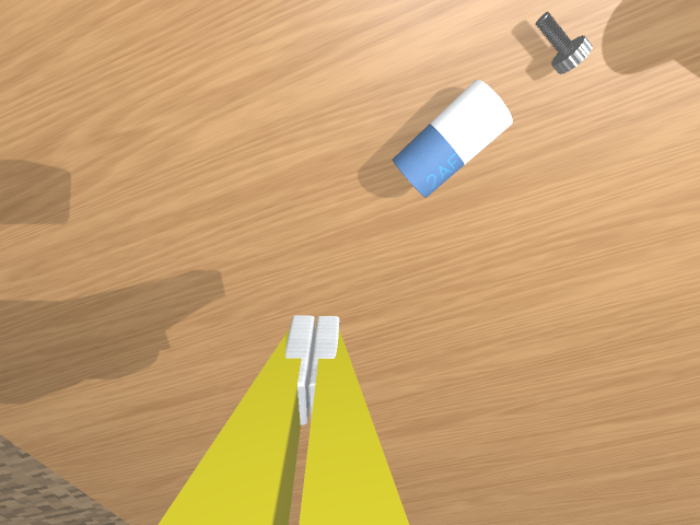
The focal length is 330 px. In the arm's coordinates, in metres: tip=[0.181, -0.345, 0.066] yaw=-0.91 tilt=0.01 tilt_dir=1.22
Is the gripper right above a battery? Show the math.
Battery: at (453, 138)
Where the gripper would land: (329, 240)
Error right in the picture ≈ 0.056 m
Error up in the picture ≈ 0.063 m
Picture right, in the arm's axes = (cos(yaw), sin(yaw)) = (cos(-0.91), sin(-0.91)) = (0.614, -0.790)
Picture up, in the arm's axes = (-sin(yaw), cos(yaw)) = (0.790, 0.614)
Move = error right * picture right + error up * picture up = 0.056 * (0.614, -0.790) + 0.063 * (0.790, 0.614) = (0.084, -0.006) m
New position = tip + move = (0.181, -0.345) + (0.084, -0.006) = (0.265, -0.351) m
Distance to move = sqrt(0.084^2 + (-0.006)^2) = 0.084 m
Lined up (within 0.02 m)? 0.084 >= 0.02, so no
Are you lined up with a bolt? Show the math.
Bolt: at (562, 45)
Where the gripper would land: (329, 240)
Error right in the picture ≈ 0.101 m
Error up in the picture ≈ 0.100 m
Picture right, in the arm's axes = (cos(yaw), sin(yaw)) = (cos(-0.91), sin(-0.91)) = (0.614, -0.790)
Picture up, in the arm's axes = (-sin(yaw), cos(yaw)) = (0.790, 0.614)
Move = error right * picture right + error up * picture up = 0.101 * (0.614, -0.790) + 0.100 * (0.790, 0.614) = (0.141, -0.018) m
New position = tip + move = (0.181, -0.345) + (0.141, -0.018) = (0.322, -0.363) m
Distance to move = sqrt(0.141^2 + (-0.018)^2) = 0.142 m
Lined up (within 0.02 m)? 0.142 >= 0.02, so no
